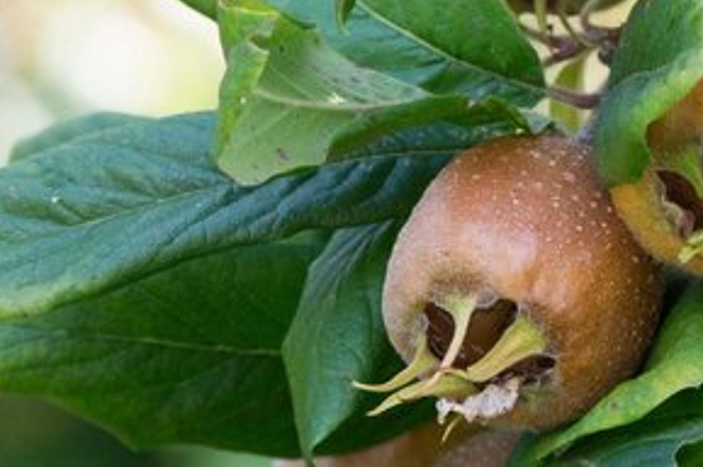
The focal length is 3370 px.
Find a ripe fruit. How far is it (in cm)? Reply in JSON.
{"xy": [516, 288], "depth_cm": 43.9}
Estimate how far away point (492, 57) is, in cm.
47.5
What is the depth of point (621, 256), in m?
0.451
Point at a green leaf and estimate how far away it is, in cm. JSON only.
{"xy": [122, 220], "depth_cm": 46.9}
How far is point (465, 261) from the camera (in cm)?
44.2
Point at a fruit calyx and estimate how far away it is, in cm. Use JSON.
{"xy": [470, 358], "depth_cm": 45.1}
